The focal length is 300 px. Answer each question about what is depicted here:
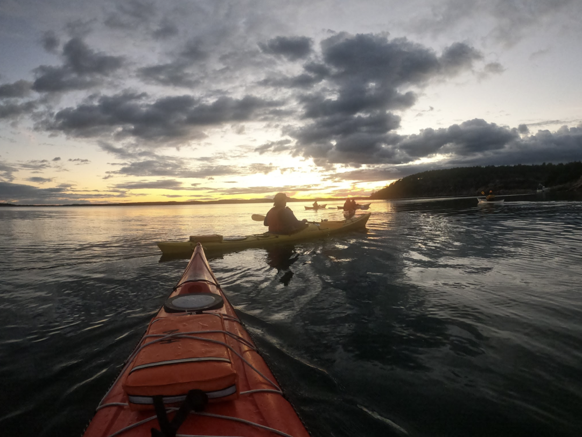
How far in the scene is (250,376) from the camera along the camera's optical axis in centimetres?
265

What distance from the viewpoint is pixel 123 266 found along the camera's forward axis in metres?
10.4

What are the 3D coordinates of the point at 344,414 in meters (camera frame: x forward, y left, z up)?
(3.19, -0.56, -2.06)

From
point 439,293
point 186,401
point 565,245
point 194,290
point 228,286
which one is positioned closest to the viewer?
point 186,401

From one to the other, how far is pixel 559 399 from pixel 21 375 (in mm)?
6471

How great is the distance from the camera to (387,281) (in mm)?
7663

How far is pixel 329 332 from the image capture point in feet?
16.4

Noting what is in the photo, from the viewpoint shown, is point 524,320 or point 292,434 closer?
point 292,434

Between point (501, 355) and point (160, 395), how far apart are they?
4.31 m

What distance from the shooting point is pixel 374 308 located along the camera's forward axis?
5.92m

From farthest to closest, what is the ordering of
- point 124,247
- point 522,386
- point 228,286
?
point 124,247 > point 228,286 > point 522,386

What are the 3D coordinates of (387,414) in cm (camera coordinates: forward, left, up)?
(316, -101, -205)

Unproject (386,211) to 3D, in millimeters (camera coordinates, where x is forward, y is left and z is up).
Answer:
(40097, -12740, 897)

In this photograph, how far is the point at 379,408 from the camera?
3.25 metres

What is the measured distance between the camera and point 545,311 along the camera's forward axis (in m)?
5.27

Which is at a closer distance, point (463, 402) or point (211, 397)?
point (211, 397)

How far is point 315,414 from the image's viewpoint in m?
3.18

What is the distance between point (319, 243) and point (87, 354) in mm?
10801

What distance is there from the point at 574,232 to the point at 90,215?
63302 mm

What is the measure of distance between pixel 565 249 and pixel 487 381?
9.13 m

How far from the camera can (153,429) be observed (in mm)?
1829

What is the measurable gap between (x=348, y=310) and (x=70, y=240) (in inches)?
719

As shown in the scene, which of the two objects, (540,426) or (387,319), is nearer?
(540,426)
